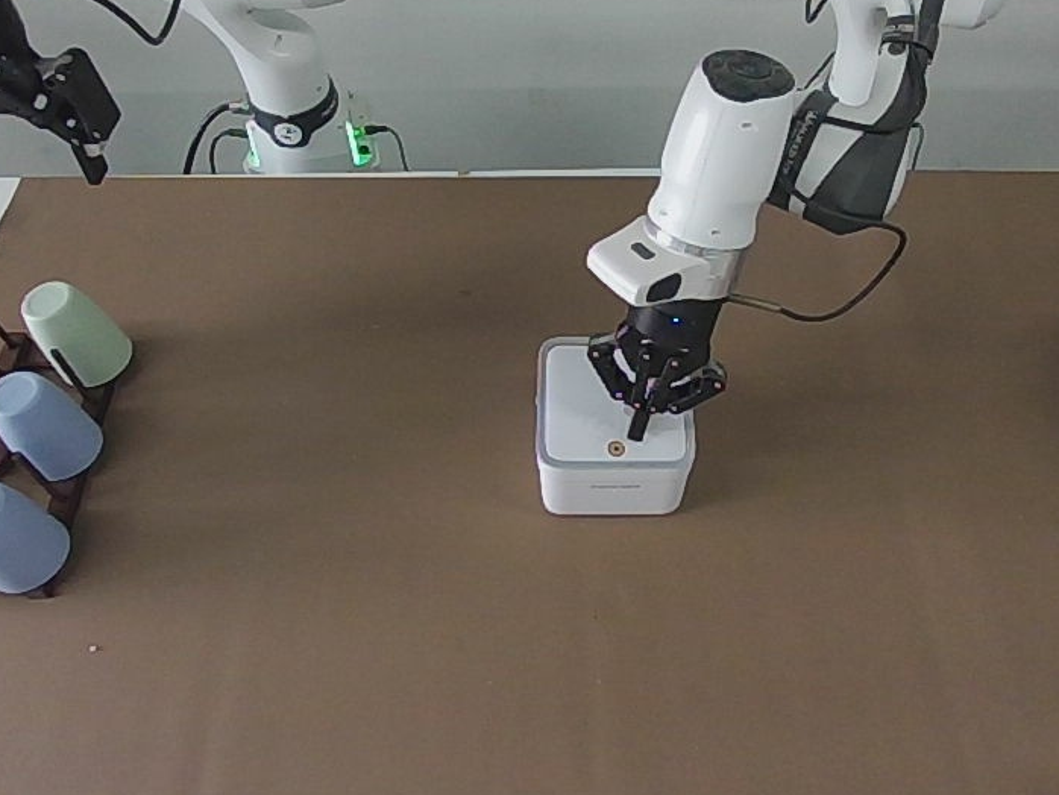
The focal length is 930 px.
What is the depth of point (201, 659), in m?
0.862
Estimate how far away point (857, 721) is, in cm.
84.1
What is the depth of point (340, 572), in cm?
91.6
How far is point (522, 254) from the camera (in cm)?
116.7
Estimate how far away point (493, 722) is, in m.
0.836
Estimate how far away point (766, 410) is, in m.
1.037
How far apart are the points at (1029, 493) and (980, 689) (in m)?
0.224
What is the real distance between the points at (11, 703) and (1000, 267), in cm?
115.7
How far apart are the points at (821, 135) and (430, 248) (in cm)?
58.6
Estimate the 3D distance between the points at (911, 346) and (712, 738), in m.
0.507
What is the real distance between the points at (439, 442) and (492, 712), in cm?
29.0
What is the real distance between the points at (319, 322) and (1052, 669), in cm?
85.2
